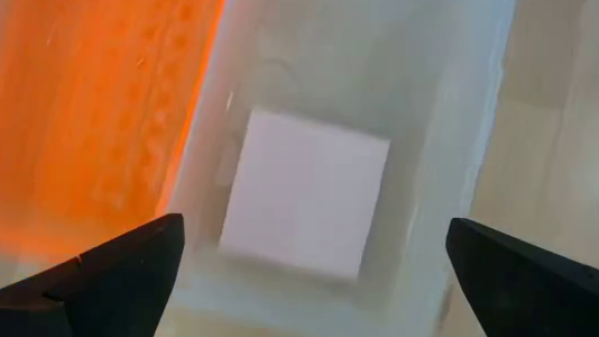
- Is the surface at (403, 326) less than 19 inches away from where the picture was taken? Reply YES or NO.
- YES
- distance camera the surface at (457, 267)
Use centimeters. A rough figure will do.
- 10 centimeters
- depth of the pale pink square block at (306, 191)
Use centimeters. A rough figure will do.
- 20 centimeters
